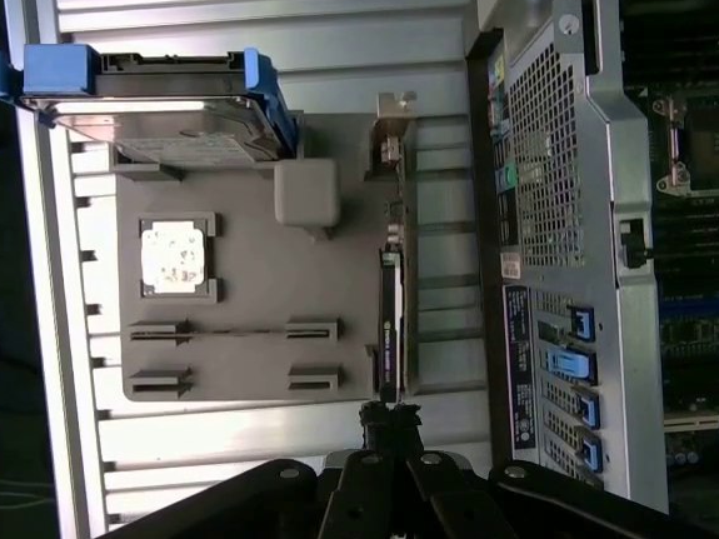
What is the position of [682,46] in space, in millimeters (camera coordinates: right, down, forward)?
(227, -156, 343)

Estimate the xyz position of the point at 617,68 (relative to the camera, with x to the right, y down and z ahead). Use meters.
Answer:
(0.111, -0.087, 0.212)

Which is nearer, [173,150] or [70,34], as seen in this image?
[173,150]

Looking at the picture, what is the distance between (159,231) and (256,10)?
17.7 centimetres

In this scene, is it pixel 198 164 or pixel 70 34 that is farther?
pixel 70 34

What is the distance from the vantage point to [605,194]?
0.202 metres

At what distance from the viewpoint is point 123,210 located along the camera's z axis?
357 millimetres

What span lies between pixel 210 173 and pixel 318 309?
0.126 metres

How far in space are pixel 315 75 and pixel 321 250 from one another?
0.129 meters

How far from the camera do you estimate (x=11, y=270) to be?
3.867 ft

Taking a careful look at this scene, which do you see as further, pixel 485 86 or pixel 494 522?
pixel 485 86

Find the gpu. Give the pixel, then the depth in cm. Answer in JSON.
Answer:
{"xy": [389, 315], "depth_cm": 28.6}

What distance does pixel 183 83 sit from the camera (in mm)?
209

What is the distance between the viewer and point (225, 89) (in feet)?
0.688

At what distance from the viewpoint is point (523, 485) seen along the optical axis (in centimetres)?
9.7

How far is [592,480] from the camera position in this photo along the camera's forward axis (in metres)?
0.238

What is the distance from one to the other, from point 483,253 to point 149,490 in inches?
12.11

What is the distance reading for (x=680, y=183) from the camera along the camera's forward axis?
34.4 centimetres
